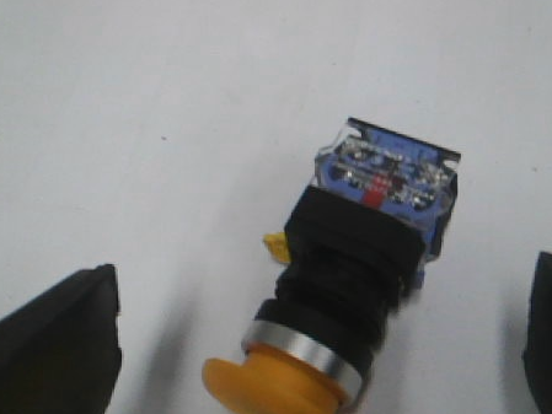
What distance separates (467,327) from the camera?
0.15 m

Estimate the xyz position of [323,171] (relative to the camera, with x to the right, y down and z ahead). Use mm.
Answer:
(12, -9, 148)

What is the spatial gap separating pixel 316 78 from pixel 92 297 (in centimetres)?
11.6

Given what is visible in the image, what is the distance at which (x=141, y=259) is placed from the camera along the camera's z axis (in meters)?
0.18

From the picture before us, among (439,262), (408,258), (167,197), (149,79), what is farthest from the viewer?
(149,79)

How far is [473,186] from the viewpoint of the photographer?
0.17 m

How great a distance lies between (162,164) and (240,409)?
0.268 feet

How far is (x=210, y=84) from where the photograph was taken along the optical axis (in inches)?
7.98

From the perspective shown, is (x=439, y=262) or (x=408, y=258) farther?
(x=439, y=262)

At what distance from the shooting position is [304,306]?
0.433 ft

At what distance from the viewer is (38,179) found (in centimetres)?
19.4

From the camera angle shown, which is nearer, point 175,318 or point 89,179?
point 175,318

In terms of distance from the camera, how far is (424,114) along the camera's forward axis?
18.5 centimetres

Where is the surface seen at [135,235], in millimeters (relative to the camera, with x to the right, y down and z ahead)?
(-40, 8, 180)

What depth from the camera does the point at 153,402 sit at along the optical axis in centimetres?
15.7

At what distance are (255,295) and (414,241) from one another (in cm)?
5.0

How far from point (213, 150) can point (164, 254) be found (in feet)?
0.12

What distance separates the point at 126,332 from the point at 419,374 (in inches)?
3.03

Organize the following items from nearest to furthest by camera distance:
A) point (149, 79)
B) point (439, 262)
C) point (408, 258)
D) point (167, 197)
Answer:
point (408, 258) < point (439, 262) < point (167, 197) < point (149, 79)

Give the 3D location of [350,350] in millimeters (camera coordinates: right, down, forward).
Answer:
(16, 30, 128)

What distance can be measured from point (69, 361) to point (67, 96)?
0.13 metres

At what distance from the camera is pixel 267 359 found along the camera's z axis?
130 millimetres
